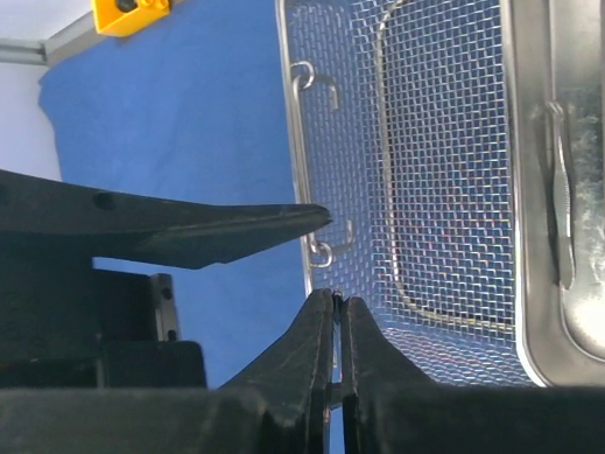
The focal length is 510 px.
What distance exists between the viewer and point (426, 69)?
31.3 cm

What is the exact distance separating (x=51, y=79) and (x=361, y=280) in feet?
2.040

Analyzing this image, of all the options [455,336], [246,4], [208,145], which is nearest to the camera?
[455,336]

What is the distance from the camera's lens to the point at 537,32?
242mm

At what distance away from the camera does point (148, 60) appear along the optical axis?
550mm

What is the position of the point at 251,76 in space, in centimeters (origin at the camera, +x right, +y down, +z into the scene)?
(-4.2, -12.7, 43.8)

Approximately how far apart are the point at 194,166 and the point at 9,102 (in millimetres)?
455

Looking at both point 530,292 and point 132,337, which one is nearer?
point 132,337

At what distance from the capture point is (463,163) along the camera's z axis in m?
0.305

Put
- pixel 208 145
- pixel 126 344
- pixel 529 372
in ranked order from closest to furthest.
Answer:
pixel 126 344 → pixel 529 372 → pixel 208 145

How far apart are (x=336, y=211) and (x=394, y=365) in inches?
9.71

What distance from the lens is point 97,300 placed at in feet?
0.631

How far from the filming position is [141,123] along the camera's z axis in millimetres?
583

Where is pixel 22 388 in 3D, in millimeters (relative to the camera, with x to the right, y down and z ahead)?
(-90, 52, 168)

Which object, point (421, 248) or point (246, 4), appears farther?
point (246, 4)

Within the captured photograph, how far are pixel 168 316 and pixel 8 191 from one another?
0.285 feet

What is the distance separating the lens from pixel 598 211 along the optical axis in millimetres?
248

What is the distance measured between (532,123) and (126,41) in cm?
47.8

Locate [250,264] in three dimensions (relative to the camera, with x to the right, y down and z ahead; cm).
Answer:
(-4.8, 3.5, 47.9)

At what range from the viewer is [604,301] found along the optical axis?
25.2 cm

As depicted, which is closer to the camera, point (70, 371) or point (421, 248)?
point (70, 371)

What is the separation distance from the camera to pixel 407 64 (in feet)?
1.059

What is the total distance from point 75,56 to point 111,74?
10.5 cm
